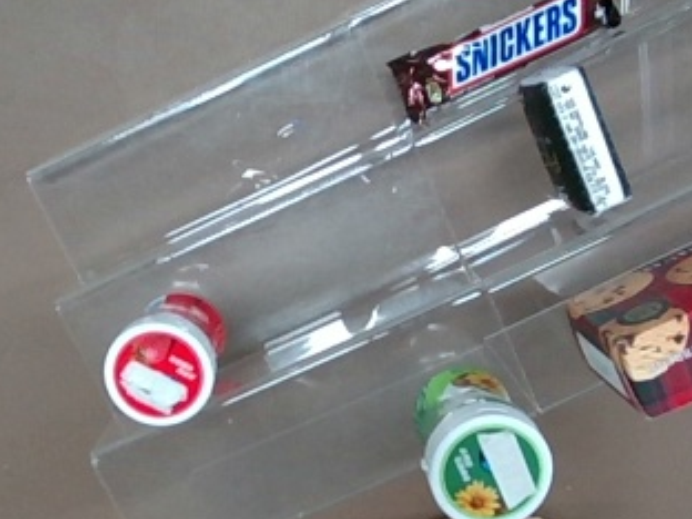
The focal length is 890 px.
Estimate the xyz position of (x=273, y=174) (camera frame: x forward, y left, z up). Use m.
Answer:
(0.555, 0.045, 0.053)

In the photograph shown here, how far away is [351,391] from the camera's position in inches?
18.75

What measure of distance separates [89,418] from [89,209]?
0.468 ft

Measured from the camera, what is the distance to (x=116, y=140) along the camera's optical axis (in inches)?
21.68

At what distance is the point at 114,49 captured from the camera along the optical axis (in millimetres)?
546

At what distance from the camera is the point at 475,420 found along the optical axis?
358mm

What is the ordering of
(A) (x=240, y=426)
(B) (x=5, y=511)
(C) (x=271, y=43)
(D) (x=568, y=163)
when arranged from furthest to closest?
(B) (x=5, y=511) → (C) (x=271, y=43) → (A) (x=240, y=426) → (D) (x=568, y=163)

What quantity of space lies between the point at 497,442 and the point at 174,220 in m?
0.283

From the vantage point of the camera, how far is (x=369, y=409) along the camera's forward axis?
18.76 inches

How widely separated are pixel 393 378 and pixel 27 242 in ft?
0.859

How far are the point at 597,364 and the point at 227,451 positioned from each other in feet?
0.661

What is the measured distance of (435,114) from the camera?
1.714ft

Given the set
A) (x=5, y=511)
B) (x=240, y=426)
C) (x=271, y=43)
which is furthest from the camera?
(x=5, y=511)

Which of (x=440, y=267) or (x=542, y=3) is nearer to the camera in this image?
(x=542, y=3)

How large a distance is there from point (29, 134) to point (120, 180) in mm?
63

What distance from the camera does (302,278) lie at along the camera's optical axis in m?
0.568

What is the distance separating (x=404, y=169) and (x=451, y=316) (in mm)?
115

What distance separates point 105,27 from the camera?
0.545 meters

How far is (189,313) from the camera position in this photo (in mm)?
442

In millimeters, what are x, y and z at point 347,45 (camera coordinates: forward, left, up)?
(545, 0, 130)

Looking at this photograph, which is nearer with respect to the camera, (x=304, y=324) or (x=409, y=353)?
(x=409, y=353)

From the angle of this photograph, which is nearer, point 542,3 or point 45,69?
point 542,3

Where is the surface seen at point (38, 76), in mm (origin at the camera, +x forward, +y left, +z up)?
(548, 190, 113)
